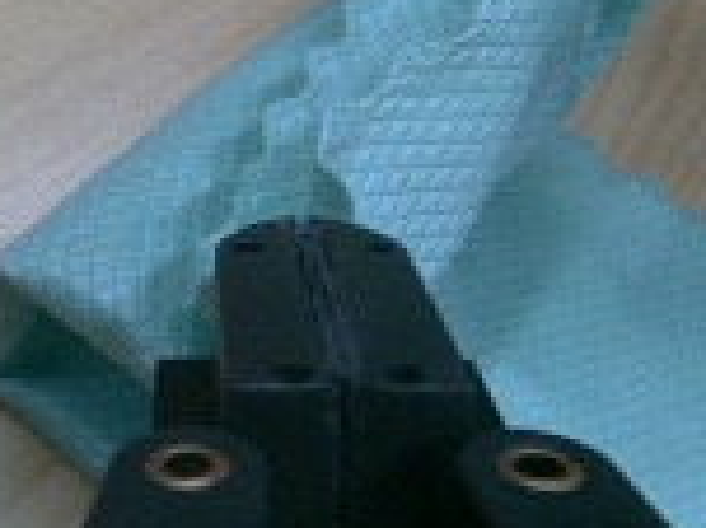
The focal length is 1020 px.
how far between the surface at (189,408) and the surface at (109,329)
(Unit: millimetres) 22mm
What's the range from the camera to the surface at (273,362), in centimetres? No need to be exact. 8cm
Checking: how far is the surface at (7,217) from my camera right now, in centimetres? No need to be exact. 16cm
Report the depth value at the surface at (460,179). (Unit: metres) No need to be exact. 0.12m
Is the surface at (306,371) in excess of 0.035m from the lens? Yes
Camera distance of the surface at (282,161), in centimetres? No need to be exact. 11cm
